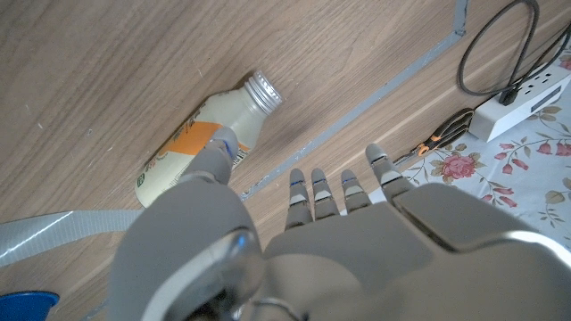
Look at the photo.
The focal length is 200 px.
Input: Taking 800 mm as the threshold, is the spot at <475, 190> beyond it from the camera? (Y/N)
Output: N
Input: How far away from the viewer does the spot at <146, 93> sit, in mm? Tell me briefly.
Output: 198 mm, roughly.
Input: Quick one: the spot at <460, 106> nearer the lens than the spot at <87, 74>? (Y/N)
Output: N
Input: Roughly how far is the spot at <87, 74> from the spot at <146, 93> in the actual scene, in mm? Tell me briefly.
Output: Just about 43 mm.
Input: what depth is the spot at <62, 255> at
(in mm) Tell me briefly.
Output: It's roughly 307 mm from the lens.
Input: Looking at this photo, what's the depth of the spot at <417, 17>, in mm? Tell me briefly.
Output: Estimated at 238 mm.
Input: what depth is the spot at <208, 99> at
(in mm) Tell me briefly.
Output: It's roughly 202 mm from the lens.
